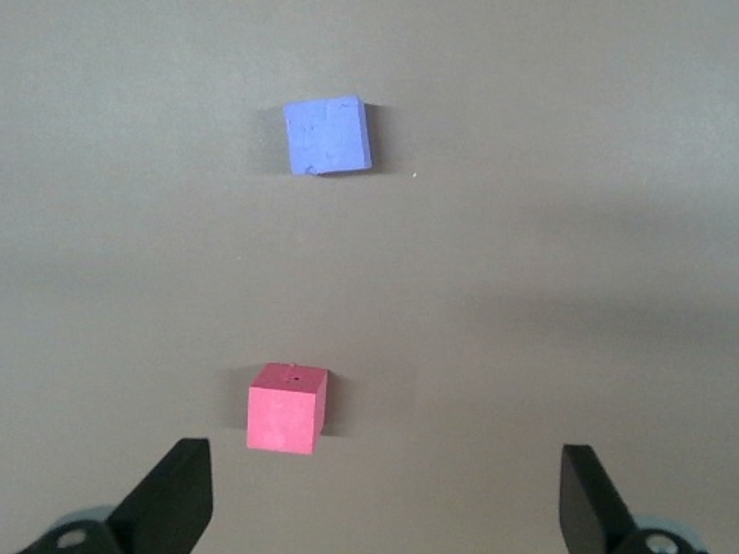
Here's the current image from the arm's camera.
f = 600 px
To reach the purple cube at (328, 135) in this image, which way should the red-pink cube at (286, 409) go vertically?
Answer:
Up.
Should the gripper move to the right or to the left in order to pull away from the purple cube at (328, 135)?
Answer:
Right.
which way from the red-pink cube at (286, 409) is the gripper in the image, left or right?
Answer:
Right.
